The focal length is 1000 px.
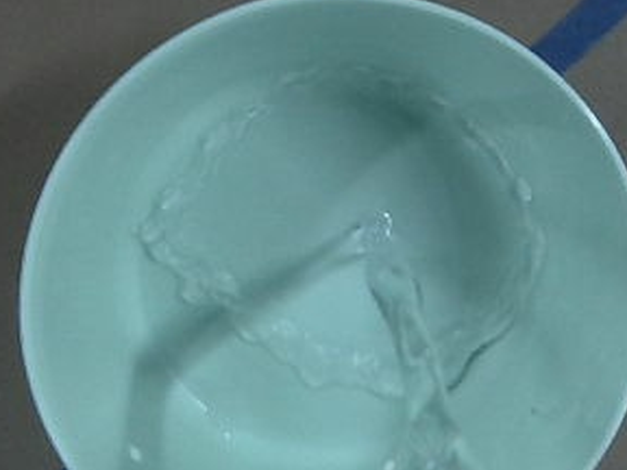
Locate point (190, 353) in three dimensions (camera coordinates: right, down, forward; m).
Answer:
(-0.028, 0.027, 0.233)

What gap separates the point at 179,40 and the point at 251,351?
0.269 ft

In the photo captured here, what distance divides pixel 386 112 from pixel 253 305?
5.4cm

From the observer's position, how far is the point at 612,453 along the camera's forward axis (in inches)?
9.72

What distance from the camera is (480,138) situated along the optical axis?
0.22m

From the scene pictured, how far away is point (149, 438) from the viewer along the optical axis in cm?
22.0

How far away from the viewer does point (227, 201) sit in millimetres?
229

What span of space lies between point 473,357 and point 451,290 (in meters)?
0.02

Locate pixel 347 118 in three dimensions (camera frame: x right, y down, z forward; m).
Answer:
(0.008, -0.026, 0.227)

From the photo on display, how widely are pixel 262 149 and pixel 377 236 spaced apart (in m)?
0.03

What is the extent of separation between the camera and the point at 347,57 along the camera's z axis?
211 millimetres

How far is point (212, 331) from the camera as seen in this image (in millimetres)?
233

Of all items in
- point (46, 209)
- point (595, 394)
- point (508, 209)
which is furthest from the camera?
point (508, 209)

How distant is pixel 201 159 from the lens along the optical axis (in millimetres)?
225

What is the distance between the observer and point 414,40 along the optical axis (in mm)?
198

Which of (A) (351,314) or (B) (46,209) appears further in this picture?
(A) (351,314)

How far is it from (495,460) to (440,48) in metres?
0.09

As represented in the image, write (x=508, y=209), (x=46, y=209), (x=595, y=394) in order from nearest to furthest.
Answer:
(x=46, y=209) < (x=595, y=394) < (x=508, y=209)

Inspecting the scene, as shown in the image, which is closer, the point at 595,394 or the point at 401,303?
the point at 595,394

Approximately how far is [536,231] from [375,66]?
5.2cm

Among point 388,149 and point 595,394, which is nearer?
point 595,394

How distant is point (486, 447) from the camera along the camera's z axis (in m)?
0.22

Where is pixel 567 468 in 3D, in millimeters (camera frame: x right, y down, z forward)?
(52, 48, 204)
